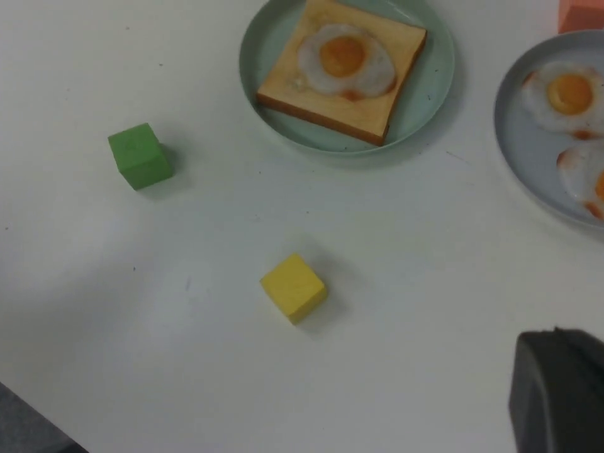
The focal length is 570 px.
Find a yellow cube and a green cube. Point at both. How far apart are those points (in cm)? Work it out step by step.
Yellow cube: pixel (294, 287), depth: about 42.9 cm
Green cube: pixel (139, 155), depth: about 46.7 cm
Offset across the image: about 16.5 cm
Depth offset = 46.7 - 42.9 = 3.8 cm
Distance = sqrt(offset across the image^2 + depth offset^2) = sqrt(16.5^2 + 3.8^2) = 16.9 cm
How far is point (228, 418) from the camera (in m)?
0.435
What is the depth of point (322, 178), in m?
0.503
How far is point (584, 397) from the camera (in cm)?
8.9
